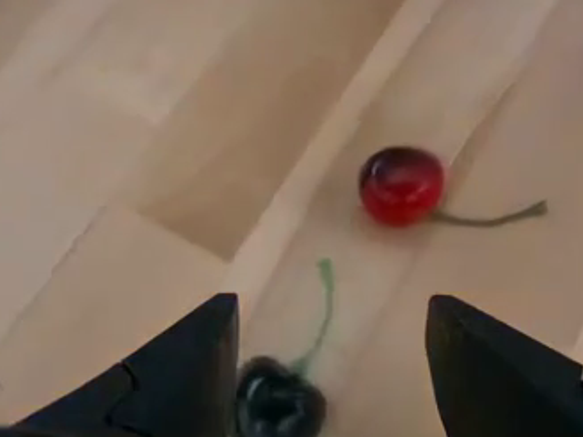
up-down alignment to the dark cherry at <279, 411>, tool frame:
Down 3.2cm.
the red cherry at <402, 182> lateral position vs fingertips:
Right 2.1cm.
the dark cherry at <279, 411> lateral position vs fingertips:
Left 1.1cm.
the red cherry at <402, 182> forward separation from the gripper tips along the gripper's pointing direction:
5.1cm.
